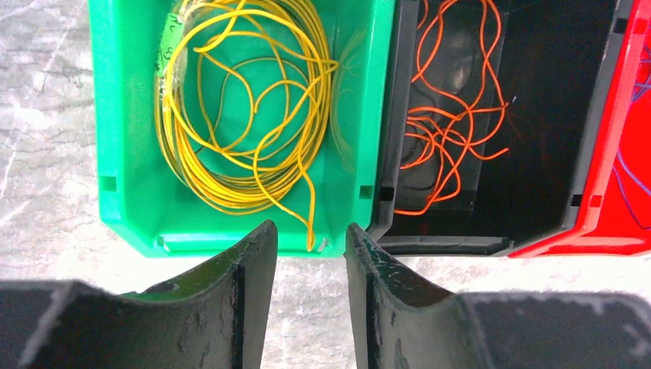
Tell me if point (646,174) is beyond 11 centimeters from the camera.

Yes.

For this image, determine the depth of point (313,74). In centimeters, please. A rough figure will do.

Roughly 21 centimeters.

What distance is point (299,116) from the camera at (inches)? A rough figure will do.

Roughly 9 inches.

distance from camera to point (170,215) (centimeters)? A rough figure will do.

Roughly 20 centimeters.

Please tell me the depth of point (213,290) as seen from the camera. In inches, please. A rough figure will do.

Roughly 3 inches.

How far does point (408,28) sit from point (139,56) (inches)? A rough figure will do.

Roughly 5 inches.

